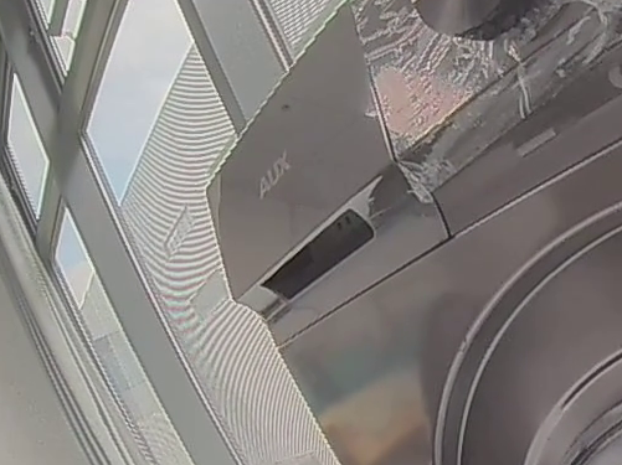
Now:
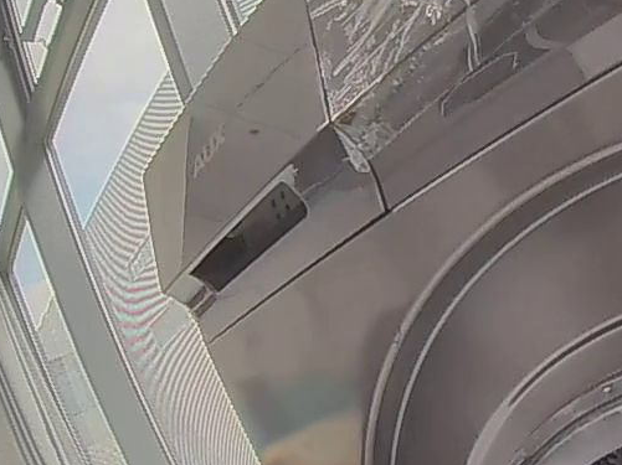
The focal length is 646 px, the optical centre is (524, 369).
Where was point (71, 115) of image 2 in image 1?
[102, 103]
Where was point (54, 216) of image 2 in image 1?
[91, 200]
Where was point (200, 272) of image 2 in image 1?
[272, 283]
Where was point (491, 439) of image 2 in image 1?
[550, 432]
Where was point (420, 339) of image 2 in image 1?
[484, 345]
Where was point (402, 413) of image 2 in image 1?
[468, 408]
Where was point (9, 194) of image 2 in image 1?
[46, 183]
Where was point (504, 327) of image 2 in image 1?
[561, 337]
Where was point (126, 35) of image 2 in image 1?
[149, 18]
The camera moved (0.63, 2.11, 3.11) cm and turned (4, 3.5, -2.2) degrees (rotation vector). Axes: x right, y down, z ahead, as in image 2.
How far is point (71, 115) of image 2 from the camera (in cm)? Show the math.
In image 1: (102, 103)
Lens distortion: too large to triangulate
Depth ≈ 193.9 cm
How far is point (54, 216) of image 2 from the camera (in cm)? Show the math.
In image 1: (91, 200)
Lens distortion: too large to triangulate
Depth ≈ 216.6 cm
